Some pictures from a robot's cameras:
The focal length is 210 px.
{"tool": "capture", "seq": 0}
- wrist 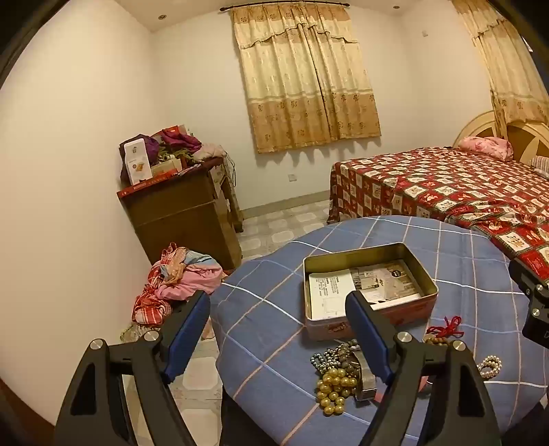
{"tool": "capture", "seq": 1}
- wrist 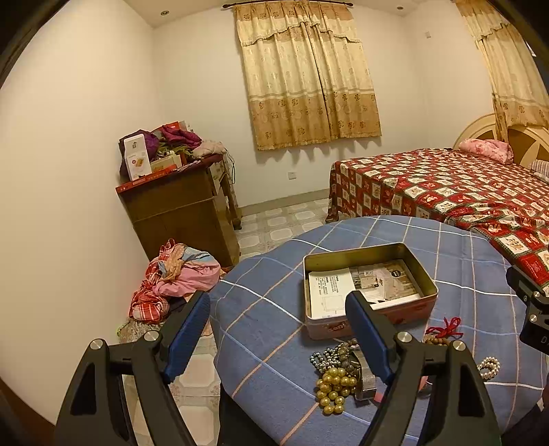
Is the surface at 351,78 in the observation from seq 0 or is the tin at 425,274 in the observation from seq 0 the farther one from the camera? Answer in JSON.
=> {"estimate": "surface at 351,78 in the observation from seq 0"}
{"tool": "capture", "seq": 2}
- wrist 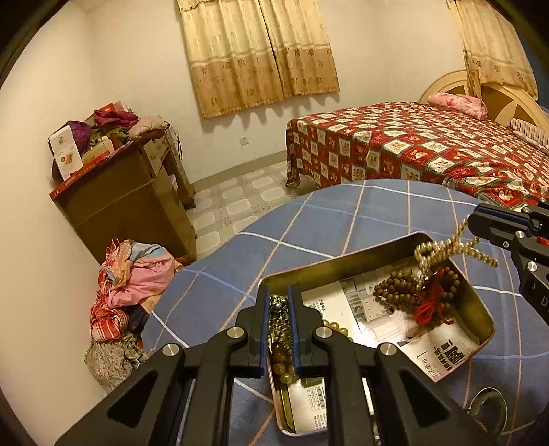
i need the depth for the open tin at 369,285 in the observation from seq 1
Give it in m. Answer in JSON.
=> {"estimate_m": 0.34}
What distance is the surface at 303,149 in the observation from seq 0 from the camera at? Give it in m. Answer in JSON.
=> {"estimate_m": 2.23}
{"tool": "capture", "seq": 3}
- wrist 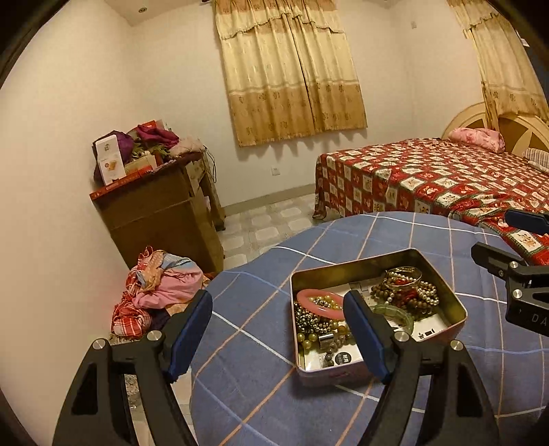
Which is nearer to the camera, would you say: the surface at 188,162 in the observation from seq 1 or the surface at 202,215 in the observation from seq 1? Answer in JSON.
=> {"estimate": "surface at 202,215 in the observation from seq 1"}
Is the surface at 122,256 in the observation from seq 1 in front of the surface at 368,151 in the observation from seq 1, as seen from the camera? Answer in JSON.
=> {"estimate": true}
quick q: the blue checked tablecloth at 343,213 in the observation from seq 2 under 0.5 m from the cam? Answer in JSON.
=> {"estimate": true}
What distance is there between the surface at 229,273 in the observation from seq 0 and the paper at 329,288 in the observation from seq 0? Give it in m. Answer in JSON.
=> {"estimate_m": 1.05}
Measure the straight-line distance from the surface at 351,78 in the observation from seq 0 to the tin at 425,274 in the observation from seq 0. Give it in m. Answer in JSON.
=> {"estimate_m": 2.52}
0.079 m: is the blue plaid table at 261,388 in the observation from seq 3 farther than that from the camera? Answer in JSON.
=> {"estimate": true}
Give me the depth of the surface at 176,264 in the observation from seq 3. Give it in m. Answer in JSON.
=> {"estimate_m": 1.06}
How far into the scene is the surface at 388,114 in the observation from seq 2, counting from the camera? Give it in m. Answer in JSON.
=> {"estimate_m": 1.02}
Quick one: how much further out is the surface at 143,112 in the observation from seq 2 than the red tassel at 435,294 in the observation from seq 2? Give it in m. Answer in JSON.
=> {"estimate_m": 1.29}
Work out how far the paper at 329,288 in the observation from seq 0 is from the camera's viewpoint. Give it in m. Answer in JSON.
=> {"estimate_m": 0.36}
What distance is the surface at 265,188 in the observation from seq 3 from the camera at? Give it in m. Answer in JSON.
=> {"estimate_m": 2.33}
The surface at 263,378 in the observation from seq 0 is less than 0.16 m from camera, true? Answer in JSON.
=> {"estimate": false}
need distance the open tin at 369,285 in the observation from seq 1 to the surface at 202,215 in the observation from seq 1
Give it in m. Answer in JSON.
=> {"estimate_m": 1.06}
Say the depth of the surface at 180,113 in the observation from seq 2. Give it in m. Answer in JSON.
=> {"estimate_m": 1.61}
